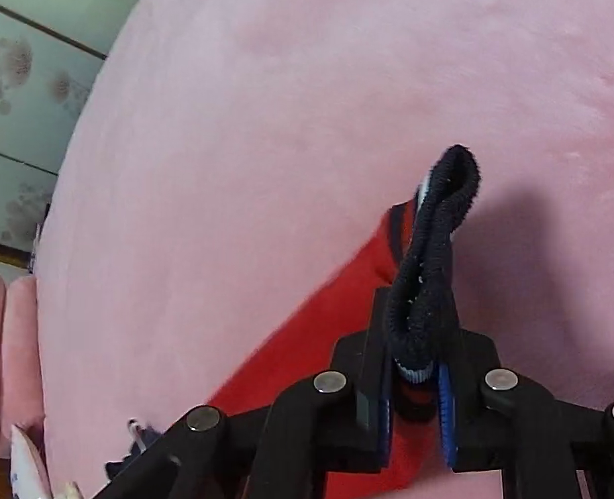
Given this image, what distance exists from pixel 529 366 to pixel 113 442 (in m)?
0.475

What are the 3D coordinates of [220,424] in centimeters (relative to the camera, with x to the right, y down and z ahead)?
(-1.8, 3.4, 7.5)

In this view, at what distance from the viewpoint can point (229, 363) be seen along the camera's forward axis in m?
0.267

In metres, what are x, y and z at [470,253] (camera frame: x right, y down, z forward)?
(0.068, 0.002, 0.164)

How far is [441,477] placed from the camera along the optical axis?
0.494ft

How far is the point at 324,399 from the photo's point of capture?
0.079 meters

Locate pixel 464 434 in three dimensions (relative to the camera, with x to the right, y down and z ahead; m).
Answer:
(0.028, 0.036, 0.069)

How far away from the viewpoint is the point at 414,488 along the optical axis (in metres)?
0.158

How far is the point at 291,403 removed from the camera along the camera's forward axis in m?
0.080

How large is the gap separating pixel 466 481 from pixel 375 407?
0.346 feet

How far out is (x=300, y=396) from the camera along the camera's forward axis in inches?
3.20

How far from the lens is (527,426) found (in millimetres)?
62

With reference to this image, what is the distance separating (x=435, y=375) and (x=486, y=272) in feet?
0.268

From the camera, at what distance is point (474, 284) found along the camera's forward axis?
0.525 feet

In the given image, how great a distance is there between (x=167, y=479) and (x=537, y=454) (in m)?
0.064

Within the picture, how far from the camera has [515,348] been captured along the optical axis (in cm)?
14.2
